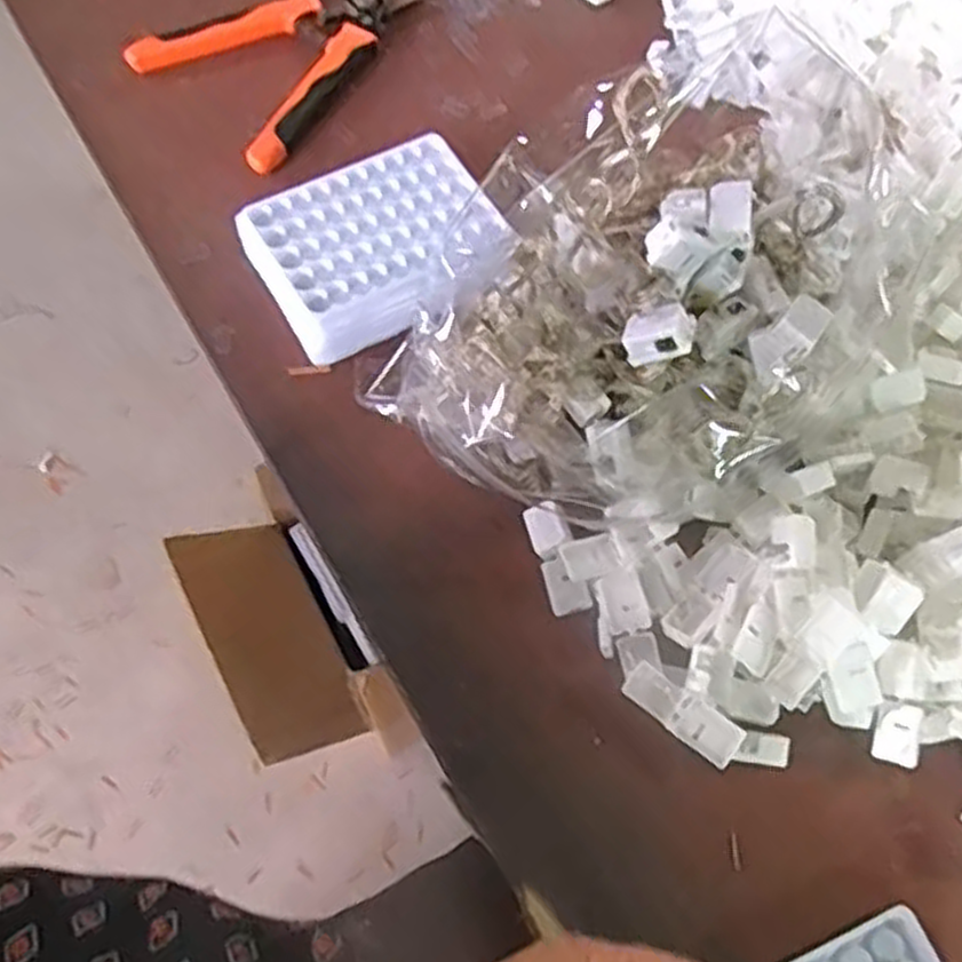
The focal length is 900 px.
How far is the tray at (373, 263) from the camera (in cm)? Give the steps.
Endpoints: (270, 296), (488, 198)
Real size ≈ 13.2 cm
Apparent size = √((488 − 270)² + (296 − 198)²) = 239 px
Depth = focal length × real size / apparent size = 900 × 13.2 / 239 = 49.7 cm
